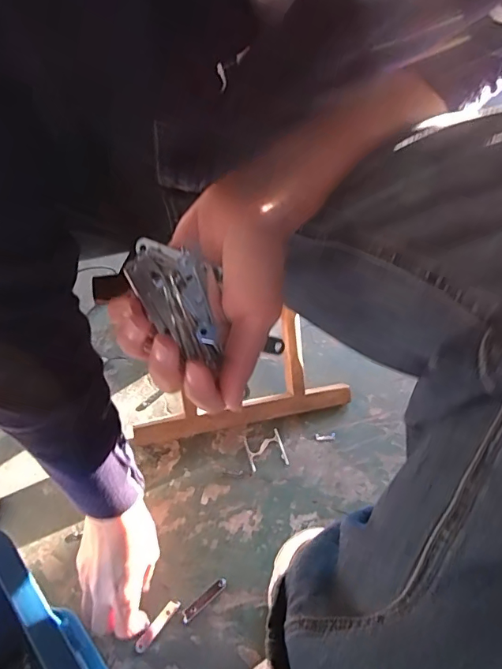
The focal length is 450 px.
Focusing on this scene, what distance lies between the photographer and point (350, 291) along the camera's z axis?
0.265m

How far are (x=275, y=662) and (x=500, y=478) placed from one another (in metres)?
0.231

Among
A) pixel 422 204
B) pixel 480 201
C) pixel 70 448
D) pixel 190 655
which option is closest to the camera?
pixel 480 201

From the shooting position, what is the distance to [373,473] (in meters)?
0.583

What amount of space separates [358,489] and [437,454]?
36.3 centimetres

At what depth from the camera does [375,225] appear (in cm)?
23.0

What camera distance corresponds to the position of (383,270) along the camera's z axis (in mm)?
226

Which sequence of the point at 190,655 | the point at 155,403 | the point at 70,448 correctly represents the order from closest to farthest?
the point at 70,448 < the point at 190,655 < the point at 155,403

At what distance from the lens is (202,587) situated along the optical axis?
0.479 meters

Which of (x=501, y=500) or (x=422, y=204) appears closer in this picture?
(x=501, y=500)

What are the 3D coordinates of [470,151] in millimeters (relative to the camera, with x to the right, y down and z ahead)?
(95, -79, 197)

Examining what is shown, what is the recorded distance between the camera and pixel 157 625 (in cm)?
45.2

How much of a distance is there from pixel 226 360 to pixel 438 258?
0.361 ft

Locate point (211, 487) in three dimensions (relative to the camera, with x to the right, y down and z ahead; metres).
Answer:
(-0.047, 0.187, 0.552)

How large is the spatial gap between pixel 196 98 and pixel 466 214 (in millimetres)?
185

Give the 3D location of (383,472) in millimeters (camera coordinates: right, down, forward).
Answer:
(170, 177, 582)

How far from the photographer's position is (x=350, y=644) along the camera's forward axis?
263mm

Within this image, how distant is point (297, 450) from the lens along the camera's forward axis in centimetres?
58.7

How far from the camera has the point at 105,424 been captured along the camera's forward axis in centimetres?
33.9

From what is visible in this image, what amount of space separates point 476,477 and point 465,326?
0.068m

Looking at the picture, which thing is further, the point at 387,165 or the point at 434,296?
the point at 387,165

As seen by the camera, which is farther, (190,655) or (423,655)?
(190,655)

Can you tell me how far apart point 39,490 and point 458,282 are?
52.9 cm
